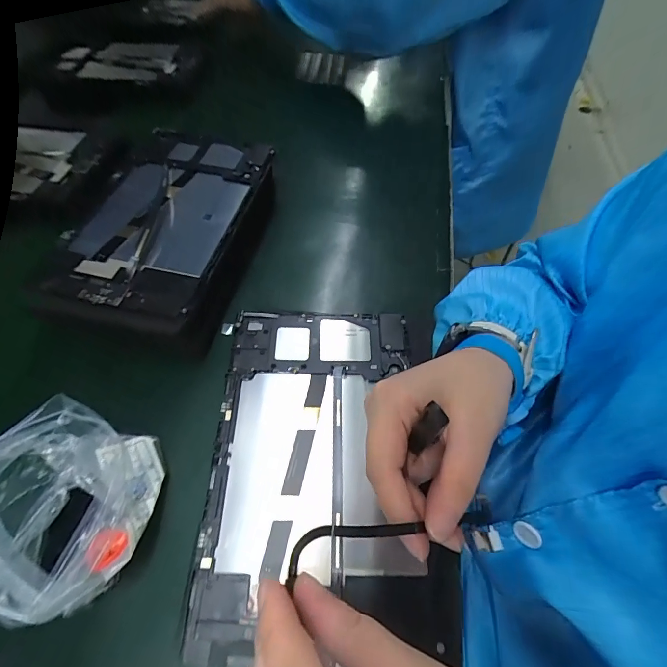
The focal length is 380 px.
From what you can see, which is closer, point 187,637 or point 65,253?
point 187,637

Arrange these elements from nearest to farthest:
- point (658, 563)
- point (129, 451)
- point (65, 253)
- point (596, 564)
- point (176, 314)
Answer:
point (658, 563) → point (596, 564) → point (129, 451) → point (176, 314) → point (65, 253)

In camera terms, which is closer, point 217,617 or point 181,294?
point 217,617

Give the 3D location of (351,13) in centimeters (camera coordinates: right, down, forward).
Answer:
(2.2, -39.7, 47.3)

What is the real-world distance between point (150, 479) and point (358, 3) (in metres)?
0.539

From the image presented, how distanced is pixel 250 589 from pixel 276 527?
0.036 meters

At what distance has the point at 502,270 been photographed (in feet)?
0.977

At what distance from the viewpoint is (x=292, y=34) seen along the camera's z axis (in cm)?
59.7

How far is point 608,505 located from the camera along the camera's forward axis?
0.736 ft

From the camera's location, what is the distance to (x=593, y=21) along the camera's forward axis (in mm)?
630

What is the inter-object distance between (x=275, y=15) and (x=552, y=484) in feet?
2.359

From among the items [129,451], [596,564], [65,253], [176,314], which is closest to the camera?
[596,564]

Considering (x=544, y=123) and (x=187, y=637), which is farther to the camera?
(x=544, y=123)

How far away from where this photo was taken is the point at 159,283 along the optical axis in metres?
0.318

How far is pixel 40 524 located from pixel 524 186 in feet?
2.912

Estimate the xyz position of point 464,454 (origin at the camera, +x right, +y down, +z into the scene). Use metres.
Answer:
(0.062, 0.058, 0.182)

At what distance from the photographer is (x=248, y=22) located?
0.621 metres

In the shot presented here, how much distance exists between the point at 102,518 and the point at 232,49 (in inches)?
30.00

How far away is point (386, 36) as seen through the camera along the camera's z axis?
0.508 m

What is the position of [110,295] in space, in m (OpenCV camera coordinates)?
(-0.183, -0.031, 0.309)

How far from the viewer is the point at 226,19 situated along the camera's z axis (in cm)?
63.5

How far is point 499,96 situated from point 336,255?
1.504 feet

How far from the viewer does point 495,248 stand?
90.5 centimetres
